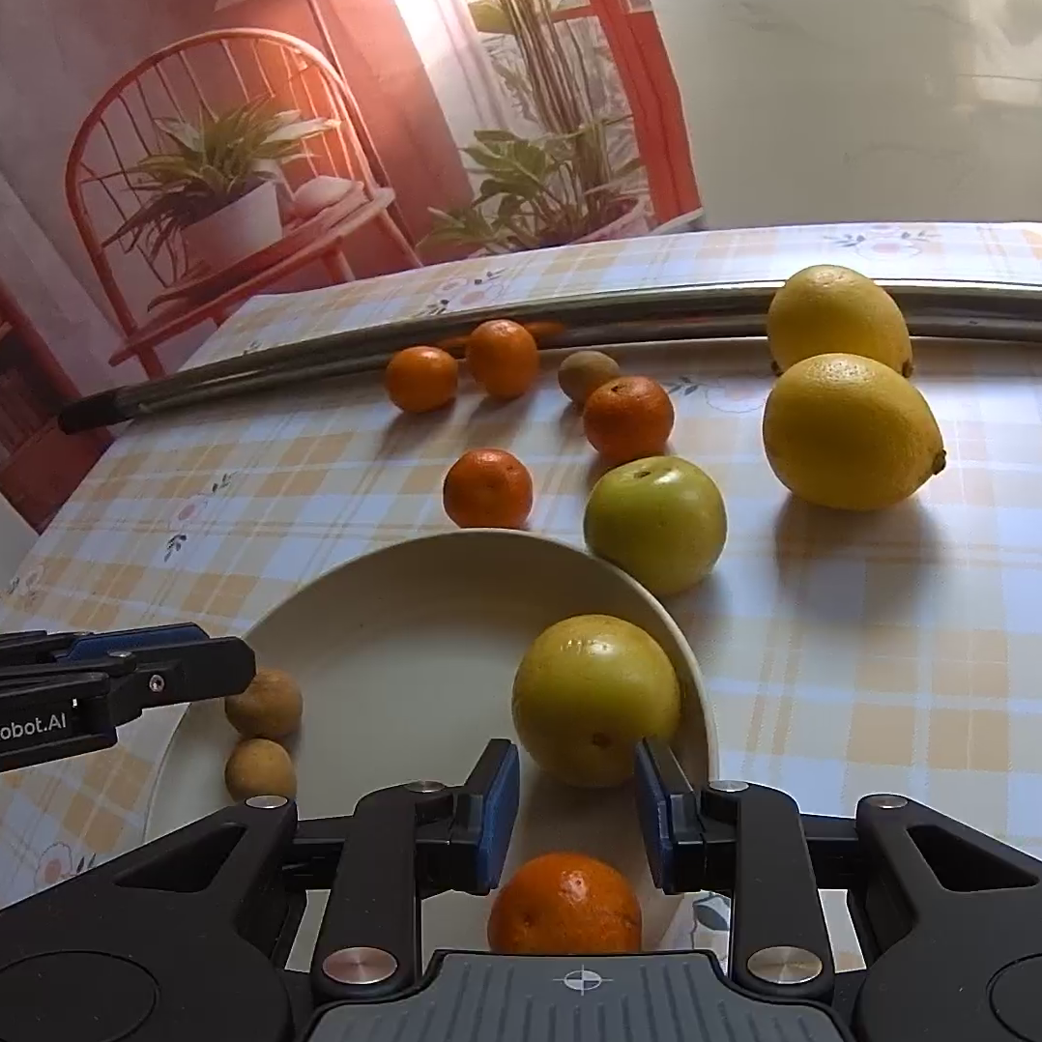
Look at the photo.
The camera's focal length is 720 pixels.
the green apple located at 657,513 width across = 0.047 m.
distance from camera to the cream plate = 0.266 m.
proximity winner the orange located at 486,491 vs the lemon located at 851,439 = The lemon.
